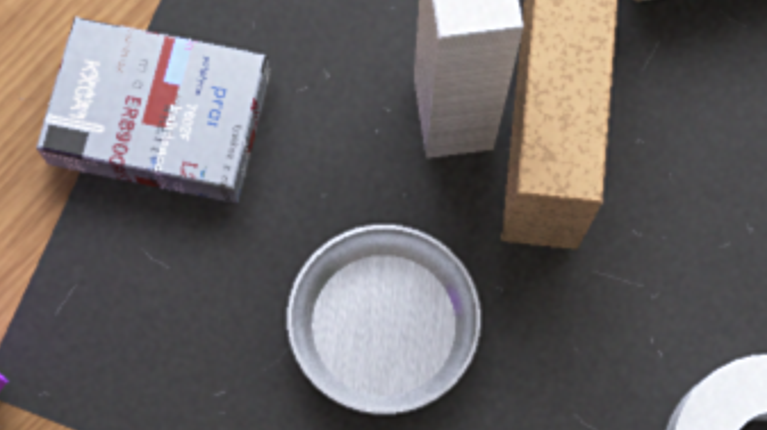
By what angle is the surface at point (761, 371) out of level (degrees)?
~0°.
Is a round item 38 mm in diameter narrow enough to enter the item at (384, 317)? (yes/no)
Yes.
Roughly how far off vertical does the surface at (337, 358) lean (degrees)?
~89°.
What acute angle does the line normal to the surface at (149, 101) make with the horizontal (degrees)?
~90°.
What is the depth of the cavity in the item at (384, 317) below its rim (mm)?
~12 mm.
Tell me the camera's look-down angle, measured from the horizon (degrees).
~73°.
